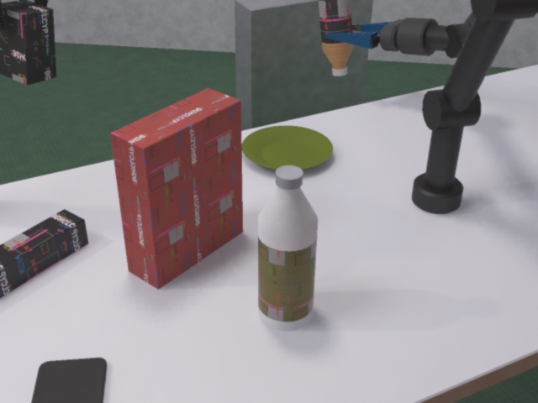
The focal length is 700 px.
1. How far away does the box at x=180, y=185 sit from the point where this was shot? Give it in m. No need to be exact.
It's roughly 0.87 m from the lens.
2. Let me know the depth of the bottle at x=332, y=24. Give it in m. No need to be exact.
Its depth is about 1.36 m.
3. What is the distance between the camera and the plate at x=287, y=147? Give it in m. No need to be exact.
About 1.22 m.
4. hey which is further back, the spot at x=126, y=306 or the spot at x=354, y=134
Probably the spot at x=354, y=134.
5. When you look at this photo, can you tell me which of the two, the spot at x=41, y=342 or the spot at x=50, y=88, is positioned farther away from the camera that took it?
It would be the spot at x=50, y=88.
